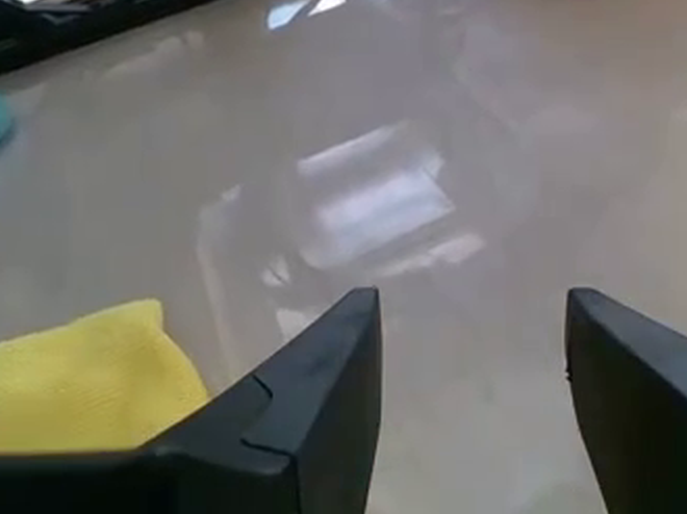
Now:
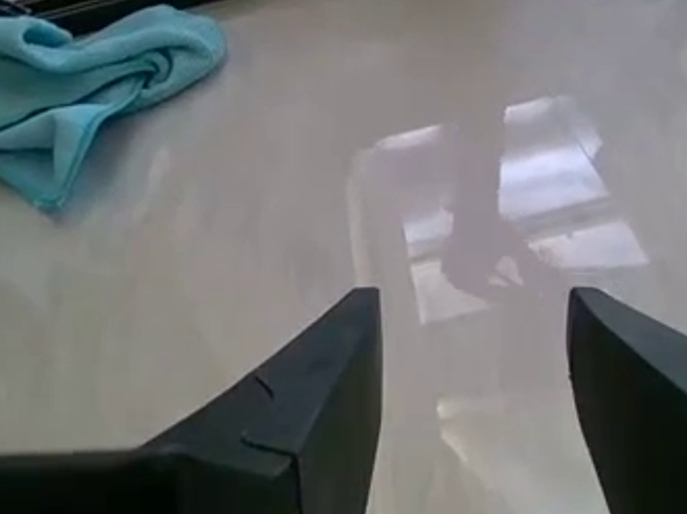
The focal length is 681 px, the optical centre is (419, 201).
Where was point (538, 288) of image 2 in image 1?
[306, 277]
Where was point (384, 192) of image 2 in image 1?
[173, 224]
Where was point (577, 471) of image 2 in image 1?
hidden
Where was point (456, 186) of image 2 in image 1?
[237, 207]
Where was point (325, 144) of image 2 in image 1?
[118, 192]
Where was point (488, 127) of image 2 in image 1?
[263, 154]
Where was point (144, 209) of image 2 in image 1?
out of view
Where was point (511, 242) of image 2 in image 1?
[284, 245]
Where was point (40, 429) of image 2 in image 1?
out of view
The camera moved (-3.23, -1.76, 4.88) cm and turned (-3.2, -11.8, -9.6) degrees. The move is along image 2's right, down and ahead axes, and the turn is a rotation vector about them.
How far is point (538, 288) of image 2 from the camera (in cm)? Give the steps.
In image 1: (306, 277)
Lens distortion: small
Without the rotation = (306, 277) rotated by (3.2, 11.8, 9.6) degrees = (439, 230)
Parallax in x = 439 - 538 = -99 px
Pixels from centre = 439 - 419 = 20 px
Depth = (focal length × move right - pixels from centre × move ahead) / parallax = (681 × (-3.23) - 20 × 4.88) / (-99) = (-2199.63 - 97.6) / (-99) = -2297.23 / (-99) = 23.2 cm
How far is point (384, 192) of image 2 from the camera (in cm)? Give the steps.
In image 1: (173, 224)
Lens distortion: small
Without the rotation = (173, 224) rotated by (3.2, 11.8, 9.6) degrees = (325, 158)
Parallax in x = 325 - 384 = -59 px
Pixels from centre = 325 - 419 = -94 px
Depth = (focal length × move right - pixels from centre × move ahead) / parallax = (681 × (-3.23) - (-94) × 4.88) / (-59) = (-2199.63 - (-458.72)) / (-59) = -1740.91 / (-59) = 29.5 cm
